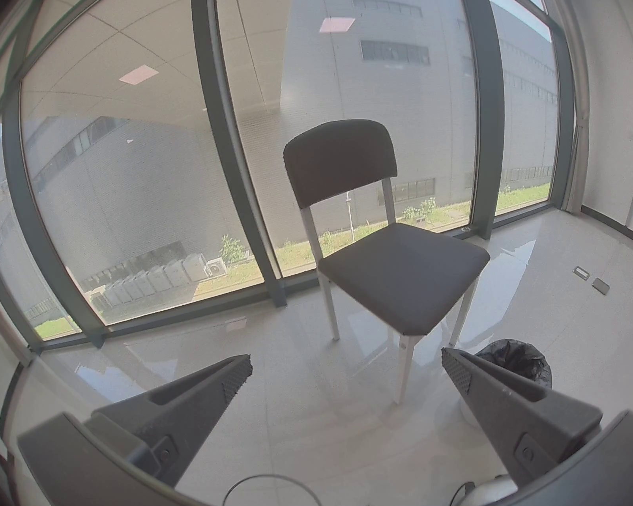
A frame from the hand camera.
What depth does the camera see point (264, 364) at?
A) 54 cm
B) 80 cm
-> B) 80 cm
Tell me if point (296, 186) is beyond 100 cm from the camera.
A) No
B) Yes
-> A) No
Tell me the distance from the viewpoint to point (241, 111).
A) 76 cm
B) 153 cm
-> A) 76 cm
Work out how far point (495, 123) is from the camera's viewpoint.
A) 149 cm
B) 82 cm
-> B) 82 cm
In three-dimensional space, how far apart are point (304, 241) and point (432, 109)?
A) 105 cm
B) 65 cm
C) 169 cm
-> A) 105 cm
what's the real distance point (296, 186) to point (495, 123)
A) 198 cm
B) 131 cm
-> B) 131 cm
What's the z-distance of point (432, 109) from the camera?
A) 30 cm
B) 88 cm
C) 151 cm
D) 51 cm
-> B) 88 cm
